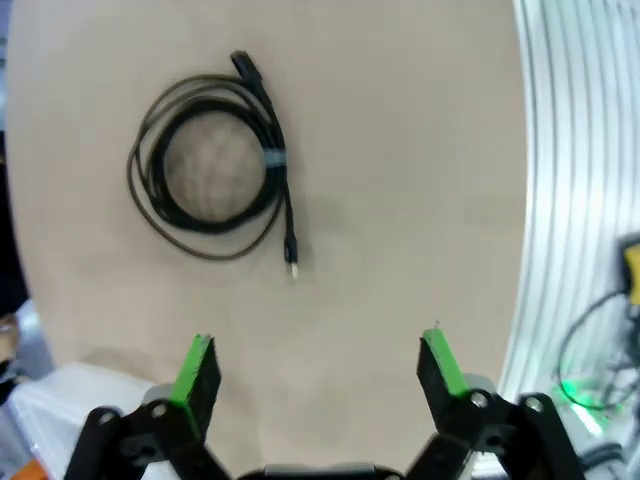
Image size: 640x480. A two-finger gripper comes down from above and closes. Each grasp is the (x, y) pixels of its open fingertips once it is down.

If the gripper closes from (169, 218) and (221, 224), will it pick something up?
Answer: No

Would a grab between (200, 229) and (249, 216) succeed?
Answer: No

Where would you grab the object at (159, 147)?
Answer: [[241, 192], [254, 233]]

